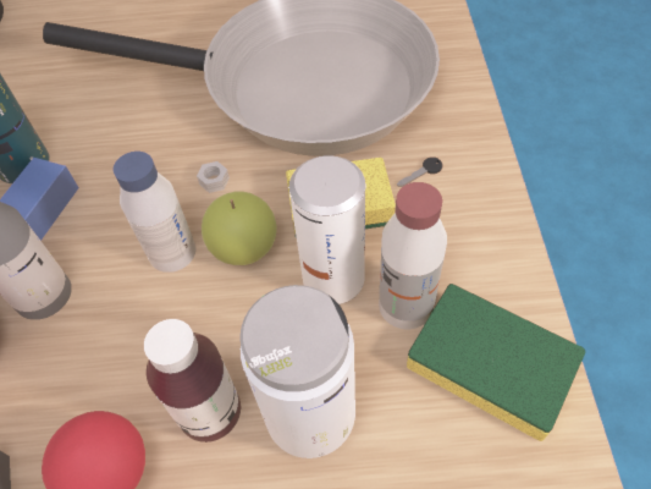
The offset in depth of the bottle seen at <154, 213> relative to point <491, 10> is -1439 millimetres.
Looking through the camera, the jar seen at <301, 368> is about 344 millimetres away.
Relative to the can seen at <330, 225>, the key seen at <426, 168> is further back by 173 millimetres.
